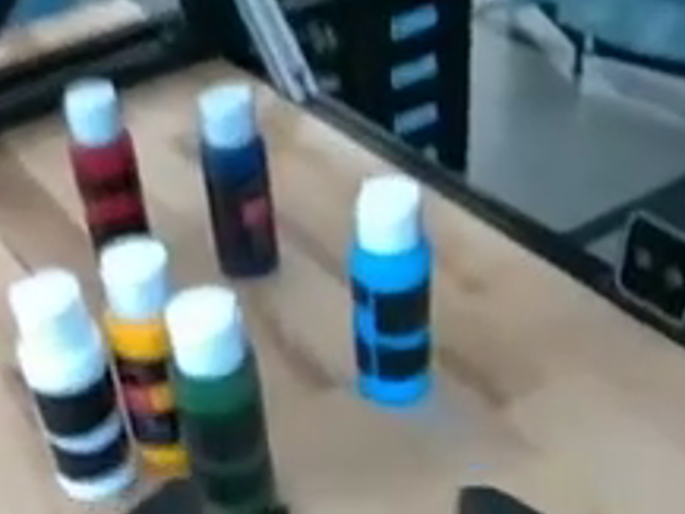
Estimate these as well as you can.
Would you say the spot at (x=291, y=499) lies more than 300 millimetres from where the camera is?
yep
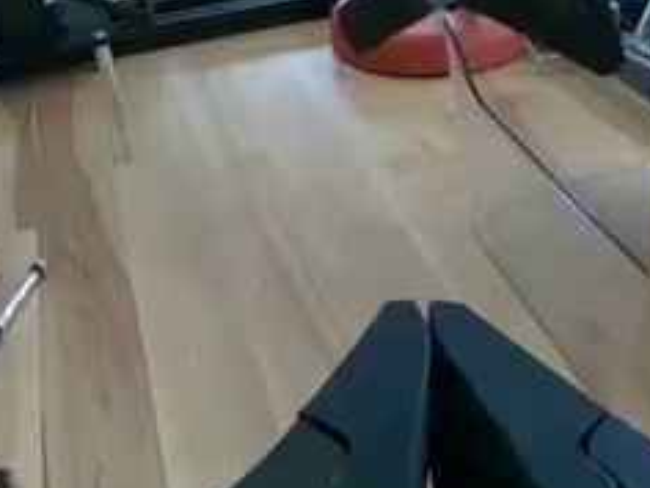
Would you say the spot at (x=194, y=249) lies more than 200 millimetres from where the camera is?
yep
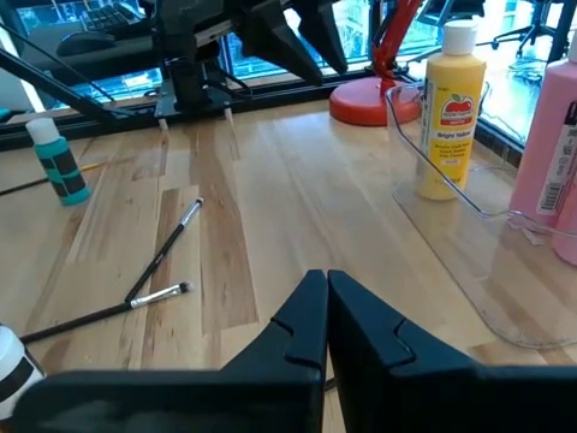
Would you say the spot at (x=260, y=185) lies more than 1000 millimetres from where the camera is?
nope
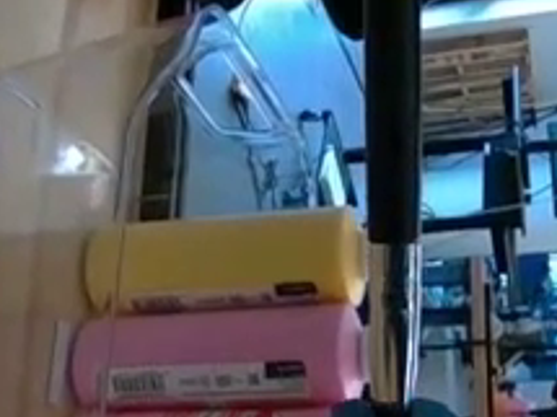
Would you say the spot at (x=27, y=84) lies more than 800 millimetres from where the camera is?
nope
